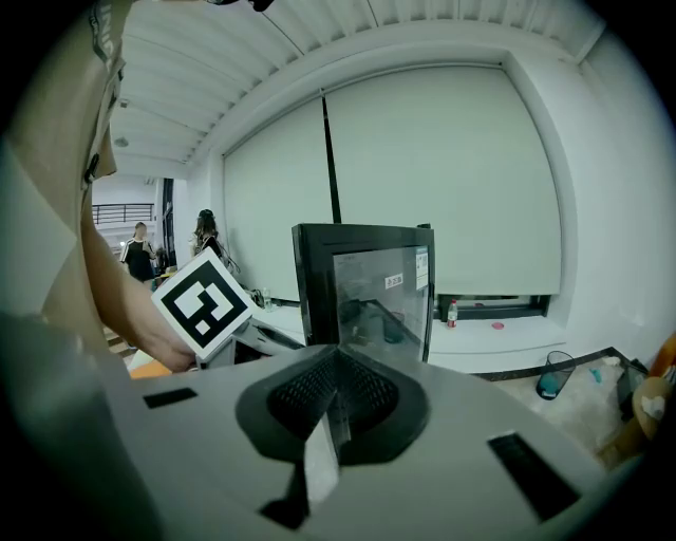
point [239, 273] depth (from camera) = 1.937 metres.
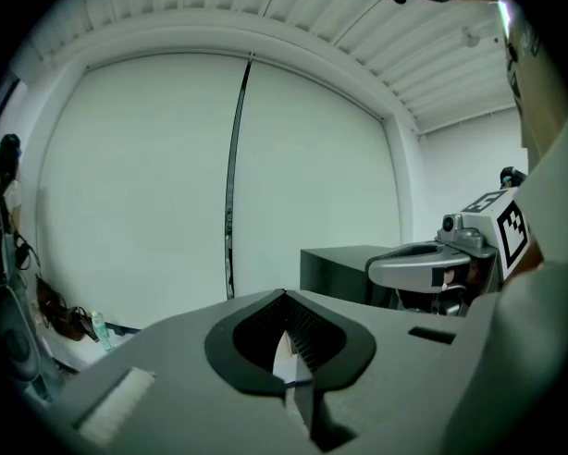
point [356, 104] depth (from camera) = 1.181 metres.
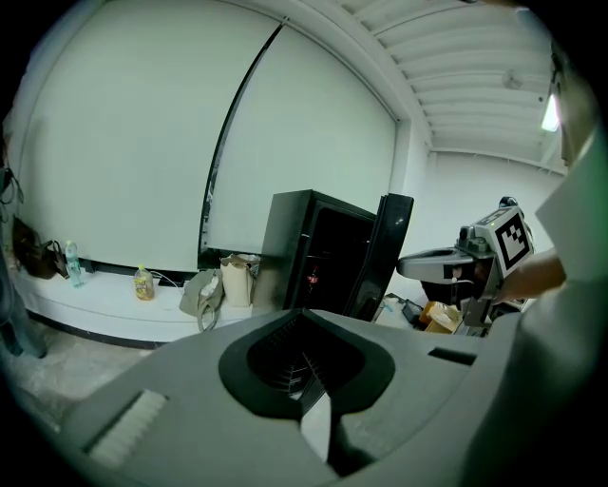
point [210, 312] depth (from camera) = 0.634 metres.
